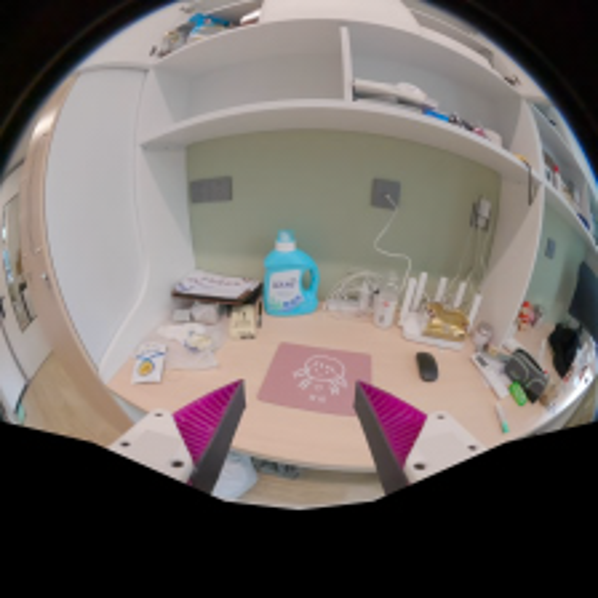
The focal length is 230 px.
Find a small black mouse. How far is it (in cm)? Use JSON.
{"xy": [428, 369], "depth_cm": 53.1}
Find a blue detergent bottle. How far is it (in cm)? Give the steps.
Position in the image: (284, 294)
Edges: (292, 233), (292, 313)
Apparent span = 313 - 233 = 80 px
True span ~ 25.9 cm
Distance = focal length * true span / apparent span = 230 * 25.9 / 80 = 74.5 cm
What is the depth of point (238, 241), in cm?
81.9
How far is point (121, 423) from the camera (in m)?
0.49
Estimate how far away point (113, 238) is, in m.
0.46
